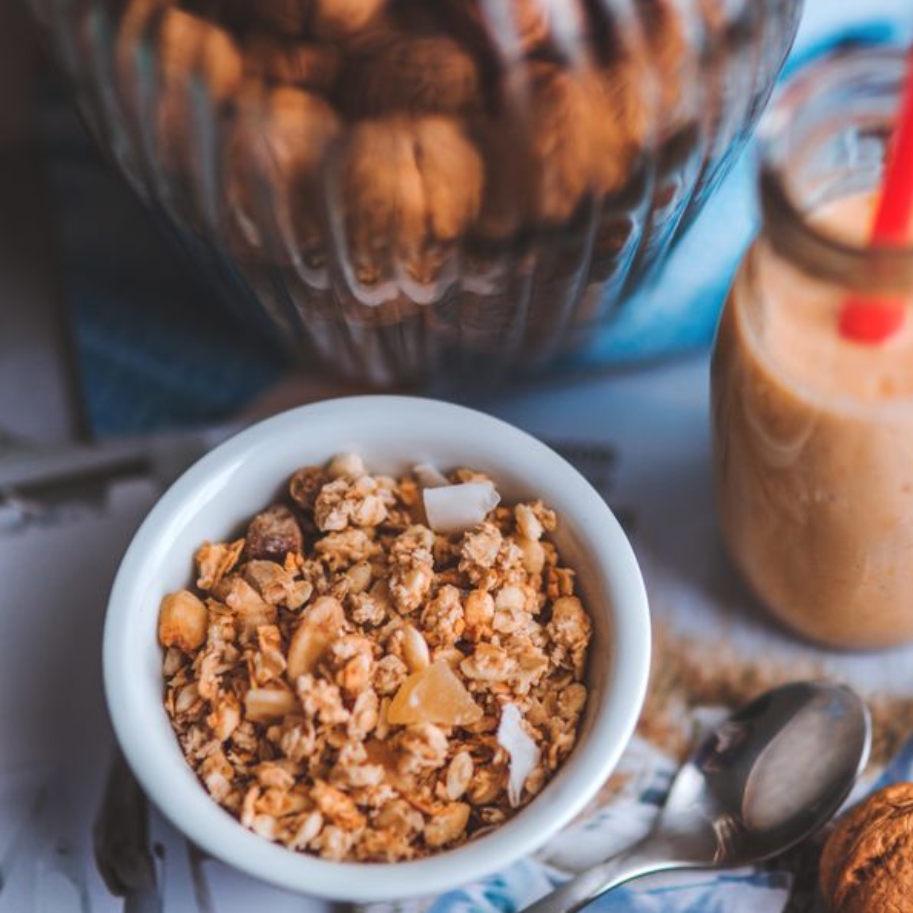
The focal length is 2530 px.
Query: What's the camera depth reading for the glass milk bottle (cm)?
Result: Estimated at 55.1 centimetres.
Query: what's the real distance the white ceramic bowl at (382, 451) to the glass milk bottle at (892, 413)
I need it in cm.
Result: Around 12.4 centimetres, point to point.
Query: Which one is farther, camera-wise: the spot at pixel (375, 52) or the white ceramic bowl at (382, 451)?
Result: Farther: the white ceramic bowl at (382, 451)
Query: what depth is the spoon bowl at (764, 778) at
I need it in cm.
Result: About 59.7 centimetres.
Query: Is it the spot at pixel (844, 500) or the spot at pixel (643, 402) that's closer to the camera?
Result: The spot at pixel (844, 500) sits closer.
